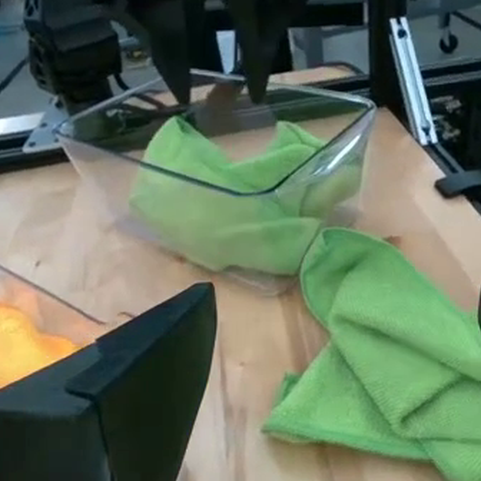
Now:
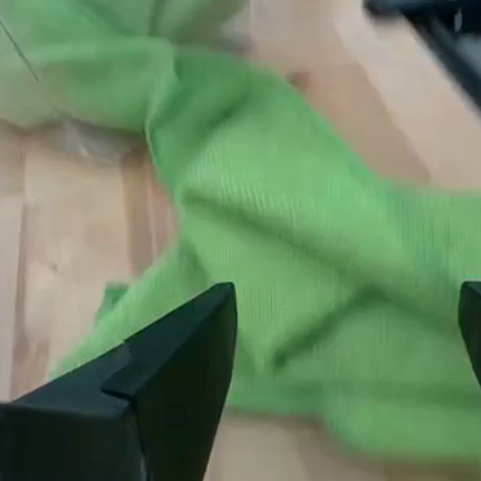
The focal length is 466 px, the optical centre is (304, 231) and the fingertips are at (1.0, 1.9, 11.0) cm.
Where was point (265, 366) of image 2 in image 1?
[397, 428]
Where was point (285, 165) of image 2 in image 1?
[400, 301]
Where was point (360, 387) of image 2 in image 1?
[456, 439]
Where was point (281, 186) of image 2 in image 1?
[400, 314]
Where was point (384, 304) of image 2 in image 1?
[470, 385]
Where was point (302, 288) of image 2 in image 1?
[418, 376]
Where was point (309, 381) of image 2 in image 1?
[428, 437]
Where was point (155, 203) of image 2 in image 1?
[304, 323]
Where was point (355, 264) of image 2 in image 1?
[449, 360]
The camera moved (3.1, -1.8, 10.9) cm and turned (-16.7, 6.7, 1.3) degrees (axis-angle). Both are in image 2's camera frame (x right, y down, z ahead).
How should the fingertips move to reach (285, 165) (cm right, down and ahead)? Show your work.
Match in image 1: (400, 301)
Lens distortion: small
Corrected for the turn = (400, 301) rotated by (16.7, -6.7, -1.3) degrees = (344, 162)
Parallax in x = 344 − 285 = 59 px
Pixels from centre = 344 − 304 = 40 px
Depth = (focal length × move right − pixels from centre × move ahead) / parallax = (466 × 3.1 − 40 × 10.9) / 59 = (1444.6 − 436) / 59 = 1008.6 / 59 = 17.1 cm
Right of the camera = (x − centre x) × depth / focal length = (285 − 304) × 17.1 / 466 = -0.7 cm
Down from the camera = (y − centre y) × depth / focal length = (165 − 231) × 17.1 / 466 = -2.4 cm
From the fingertips = (right, down, depth) − fingertips = (-0.7, -2.4, 17.1) − (1.0, 1.9, 11.0) = (-1.7, -4.3, 6.1) cm
Between the fingers? no
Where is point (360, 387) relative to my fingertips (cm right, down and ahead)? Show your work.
Match in image 1: (456, 439)
Lens distortion: small
Corrected for the turn = (456, 439) rotated by (16.7, -6.7, -1.3) degrees = (391, 285)
Parallax in y = 285 − 387 = -102 px
Pixels from centre = 285 − 231 = 54 px
Depth = (focal length × move down − pixels from centre × move ahead) / parallax = (466 × (-1.8) − 54 × 10.9) / (-102) = (-838.8 − 588.6) / (-102) = -1427.4 / (-102) = 14.0 cm
Right of the camera = (x − centre x) × depth / focal length = (360 − 304) × 14.0 / 466 = 1.7 cm
Down from the camera = (y − centre y) × depth / focal length = (387 − 231) × 14.0 / 466 = 4.7 cm
From the fingertips = (right, down, depth) − fingertips = (1.7, 4.7, 14.0) − (1.0, 1.9, 11.0) = (0.7, 2.8, 3.0) cm
Between the fingers? no
